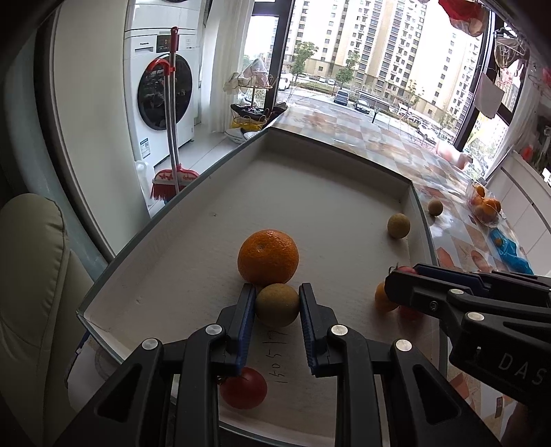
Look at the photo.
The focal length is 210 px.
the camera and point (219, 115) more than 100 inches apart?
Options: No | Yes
No
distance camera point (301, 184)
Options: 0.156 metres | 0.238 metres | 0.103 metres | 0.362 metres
0.238 metres
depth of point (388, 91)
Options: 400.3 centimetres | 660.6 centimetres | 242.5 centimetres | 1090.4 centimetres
242.5 centimetres
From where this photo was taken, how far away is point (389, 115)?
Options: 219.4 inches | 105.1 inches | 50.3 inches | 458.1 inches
105.1 inches
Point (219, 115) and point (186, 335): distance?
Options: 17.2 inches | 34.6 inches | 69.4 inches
69.4 inches
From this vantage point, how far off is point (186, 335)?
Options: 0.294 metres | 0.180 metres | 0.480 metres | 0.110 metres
0.110 metres
